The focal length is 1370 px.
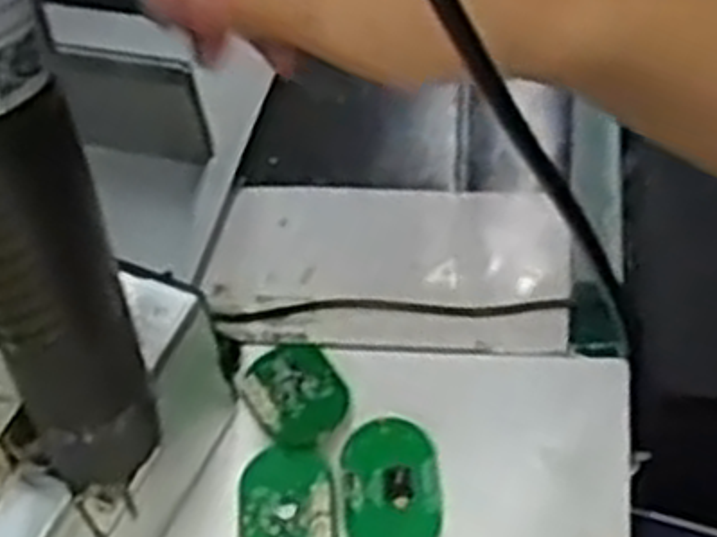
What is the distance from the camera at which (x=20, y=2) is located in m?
0.276

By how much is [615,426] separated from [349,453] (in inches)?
3.75

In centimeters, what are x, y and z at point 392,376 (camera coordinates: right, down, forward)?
(1.3, 4.0, 50.1)

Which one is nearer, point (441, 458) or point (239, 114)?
point (441, 458)

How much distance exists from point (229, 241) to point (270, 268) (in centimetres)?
2.2

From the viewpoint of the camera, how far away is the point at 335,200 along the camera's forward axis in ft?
1.813

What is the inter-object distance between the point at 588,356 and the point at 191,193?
173mm

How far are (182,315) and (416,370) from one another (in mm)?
103

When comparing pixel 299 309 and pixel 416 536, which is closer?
pixel 416 536

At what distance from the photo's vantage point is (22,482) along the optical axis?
0.408m

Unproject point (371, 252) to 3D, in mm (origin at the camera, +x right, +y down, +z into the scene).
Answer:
(5, -6, 538)

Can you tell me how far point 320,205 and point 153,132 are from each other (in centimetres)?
7.6

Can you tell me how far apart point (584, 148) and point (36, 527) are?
0.883 ft

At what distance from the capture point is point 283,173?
0.564m

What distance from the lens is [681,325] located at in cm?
60.3

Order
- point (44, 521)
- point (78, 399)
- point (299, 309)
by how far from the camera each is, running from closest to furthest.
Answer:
point (78, 399)
point (44, 521)
point (299, 309)

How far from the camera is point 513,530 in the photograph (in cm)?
46.2

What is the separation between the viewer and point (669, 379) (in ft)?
1.988

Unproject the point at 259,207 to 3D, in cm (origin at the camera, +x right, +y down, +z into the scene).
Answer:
(-4.0, -2.5, 55.7)

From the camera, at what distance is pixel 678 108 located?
1.480ft

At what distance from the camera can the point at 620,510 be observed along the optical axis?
46.8cm

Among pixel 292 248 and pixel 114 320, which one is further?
pixel 292 248

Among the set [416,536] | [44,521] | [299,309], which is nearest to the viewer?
[44,521]
